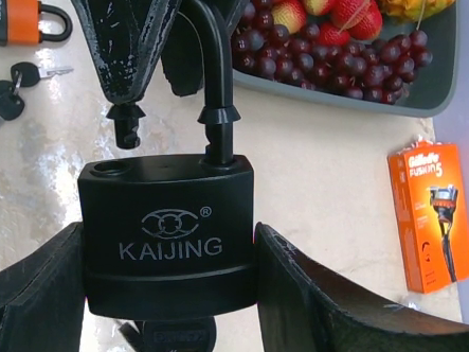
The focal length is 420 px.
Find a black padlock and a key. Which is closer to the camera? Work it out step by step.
Black padlock: at (169, 256), depth ≈ 12.3 cm
Key: at (33, 74), depth ≈ 36.0 cm
Depths: 12.3 < 36.0
Closer to the camera: black padlock
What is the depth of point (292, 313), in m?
0.091
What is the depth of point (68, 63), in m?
0.377
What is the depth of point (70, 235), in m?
0.126
